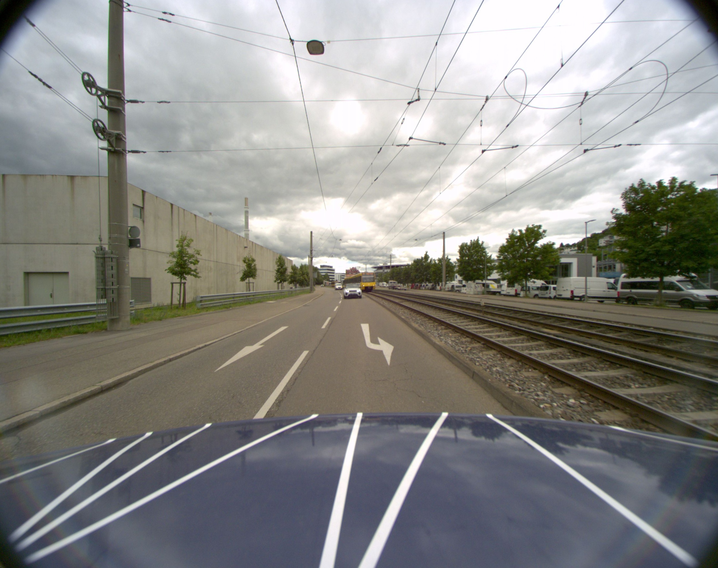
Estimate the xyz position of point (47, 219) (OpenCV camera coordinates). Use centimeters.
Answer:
(-1664, -356, 1342)

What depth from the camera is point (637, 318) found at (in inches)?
466

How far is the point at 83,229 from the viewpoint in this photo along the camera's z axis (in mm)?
13582

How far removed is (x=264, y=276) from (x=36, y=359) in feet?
115

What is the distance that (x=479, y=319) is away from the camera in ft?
30.8

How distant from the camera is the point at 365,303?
1951cm

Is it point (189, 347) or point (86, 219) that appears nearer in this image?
point (189, 347)

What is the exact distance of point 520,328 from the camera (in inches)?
322

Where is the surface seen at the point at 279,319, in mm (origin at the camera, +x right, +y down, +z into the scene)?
(-4132, 1663, 12942)

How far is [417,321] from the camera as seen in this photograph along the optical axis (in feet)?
33.5

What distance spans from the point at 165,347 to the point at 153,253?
13025 millimetres

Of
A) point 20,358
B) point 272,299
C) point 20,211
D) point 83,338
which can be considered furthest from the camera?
point 272,299

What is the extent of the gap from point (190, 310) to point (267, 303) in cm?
579

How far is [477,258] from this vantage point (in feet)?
123

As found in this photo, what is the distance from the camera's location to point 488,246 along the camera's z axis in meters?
37.1

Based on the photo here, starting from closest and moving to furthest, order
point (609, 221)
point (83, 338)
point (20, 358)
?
point (20, 358) < point (83, 338) < point (609, 221)

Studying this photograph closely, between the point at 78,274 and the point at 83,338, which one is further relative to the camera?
the point at 78,274

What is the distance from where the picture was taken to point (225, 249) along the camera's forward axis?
2627cm

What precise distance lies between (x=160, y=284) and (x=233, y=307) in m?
5.06

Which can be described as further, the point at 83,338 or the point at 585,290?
the point at 585,290

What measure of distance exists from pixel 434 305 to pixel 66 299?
69.5 feet

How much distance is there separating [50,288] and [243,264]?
17864 mm

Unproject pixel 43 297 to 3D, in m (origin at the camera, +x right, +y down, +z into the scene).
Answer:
(-17.18, 0.60, 13.69)
